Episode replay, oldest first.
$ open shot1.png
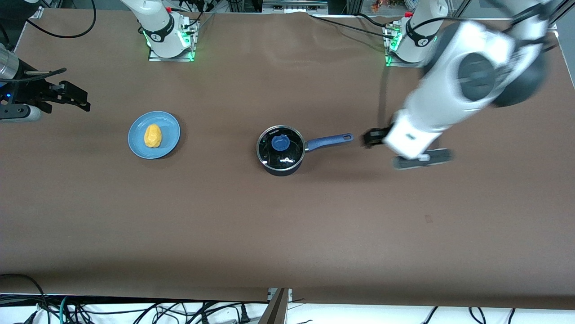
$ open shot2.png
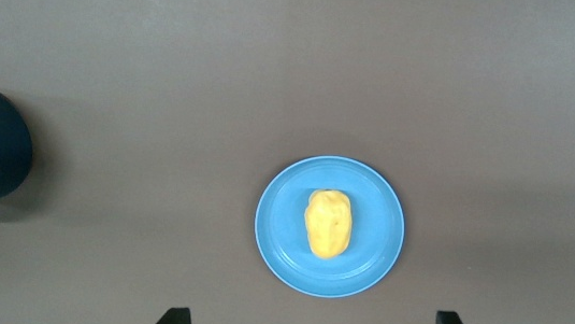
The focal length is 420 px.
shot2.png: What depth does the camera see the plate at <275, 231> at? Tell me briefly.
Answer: Somewhere near 570 millimeters.
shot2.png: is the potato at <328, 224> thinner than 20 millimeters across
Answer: No
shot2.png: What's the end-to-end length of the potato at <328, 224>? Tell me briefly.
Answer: Roughly 88 millimeters at its longest.
